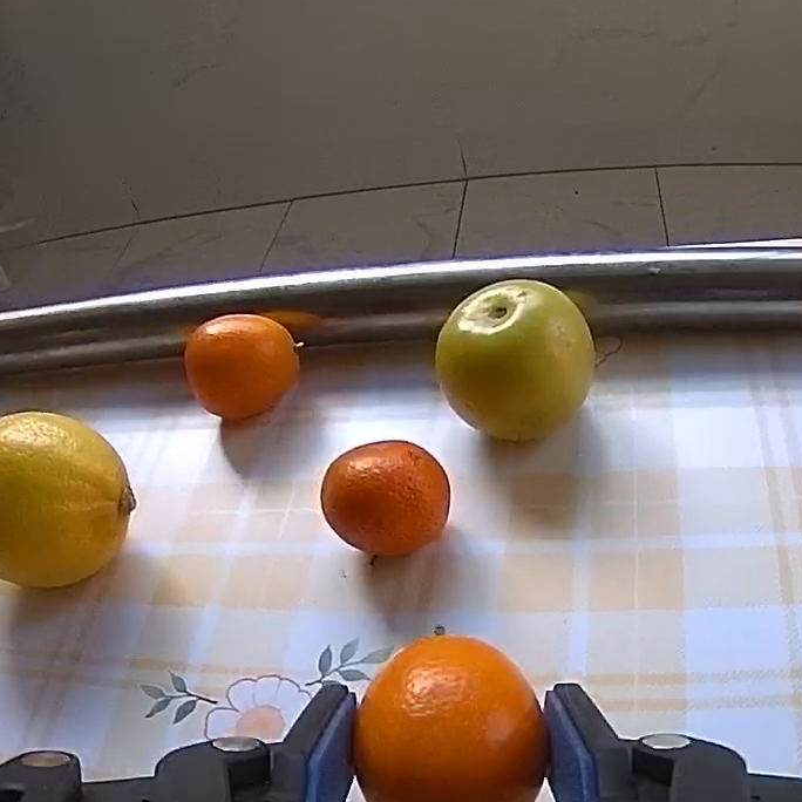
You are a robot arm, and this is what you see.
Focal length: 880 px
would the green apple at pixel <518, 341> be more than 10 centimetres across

no

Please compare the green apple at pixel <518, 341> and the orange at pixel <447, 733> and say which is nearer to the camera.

the orange

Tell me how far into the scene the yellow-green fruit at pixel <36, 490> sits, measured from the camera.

23.1 centimetres

